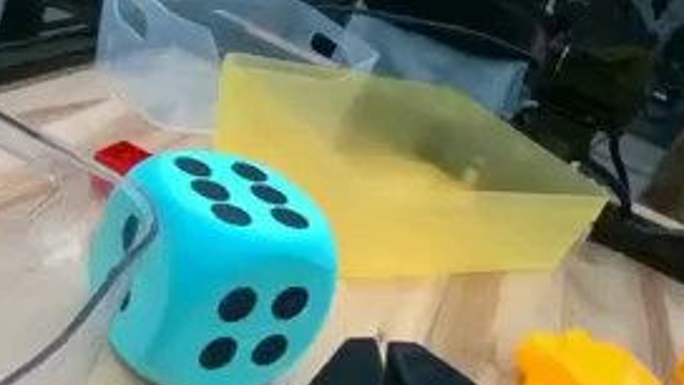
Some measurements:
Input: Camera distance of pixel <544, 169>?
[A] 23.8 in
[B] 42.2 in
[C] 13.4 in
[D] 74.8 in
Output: [A]
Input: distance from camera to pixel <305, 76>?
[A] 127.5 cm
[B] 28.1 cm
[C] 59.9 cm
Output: [C]
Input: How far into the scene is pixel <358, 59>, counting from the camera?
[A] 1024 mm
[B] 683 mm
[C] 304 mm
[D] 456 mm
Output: [B]
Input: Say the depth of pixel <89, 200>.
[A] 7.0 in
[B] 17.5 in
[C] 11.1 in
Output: [B]
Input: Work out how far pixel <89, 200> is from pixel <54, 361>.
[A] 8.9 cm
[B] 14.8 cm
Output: [B]
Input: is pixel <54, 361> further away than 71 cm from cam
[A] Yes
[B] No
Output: [B]
